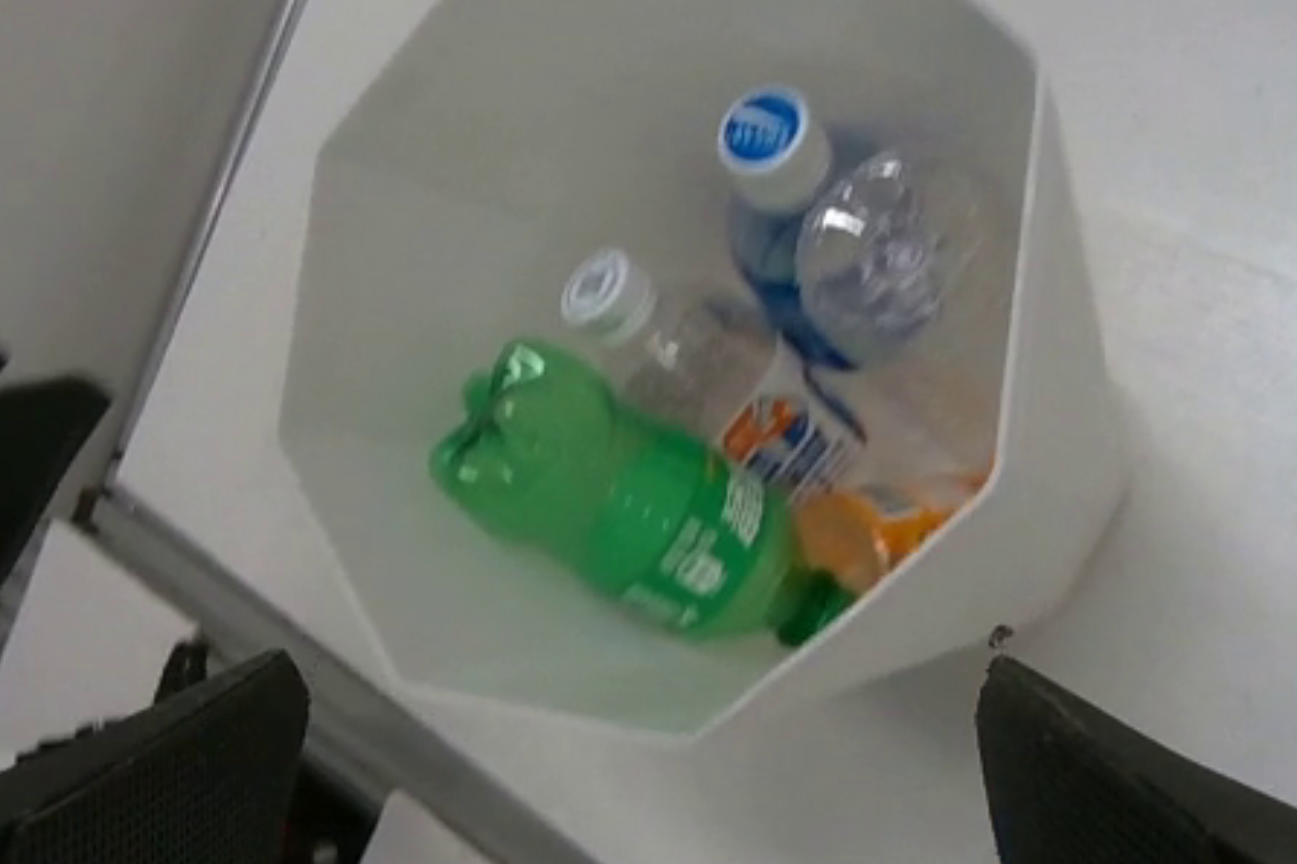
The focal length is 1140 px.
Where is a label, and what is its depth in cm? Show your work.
Location: (690, 586)
Edges: (660, 622), (753, 474)
Size in the image = √((753 − 660)² + (622 − 474)²) = 175 px
Real size ≈ 5.7 cm
Distance = focal length × real size ÷ size in the image = 1140 × 5.7 ÷ 175 = 37.1 cm
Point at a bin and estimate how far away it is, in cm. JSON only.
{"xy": [533, 135], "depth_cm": 34.7}
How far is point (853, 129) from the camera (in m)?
0.34
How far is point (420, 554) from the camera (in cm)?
32.7
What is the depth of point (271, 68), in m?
0.81
